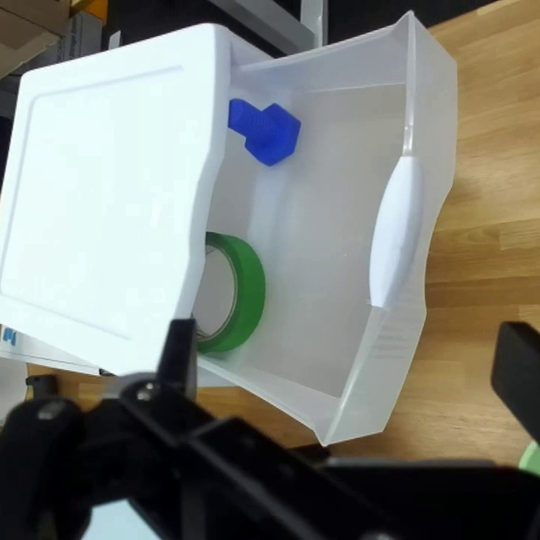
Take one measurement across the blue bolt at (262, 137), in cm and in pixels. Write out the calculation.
True size ≈ 4.4 cm
Edge pixels: (259, 161), (266, 107)
Size in the image = sqrt((266 - 259)^2 + (161 - 107)^2) = 54 px
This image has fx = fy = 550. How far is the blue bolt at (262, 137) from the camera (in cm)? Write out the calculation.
Distance = focal length * true size / size in the image = 550 * 4.4 / 54 = 44.8 cm
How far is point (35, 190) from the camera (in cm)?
58.6
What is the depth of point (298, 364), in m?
0.427
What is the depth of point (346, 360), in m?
0.396
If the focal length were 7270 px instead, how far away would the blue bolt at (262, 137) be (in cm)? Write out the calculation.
Distance = focal length * true size / size in the image = 7270 * 4.4 / 54 = 592.4 cm
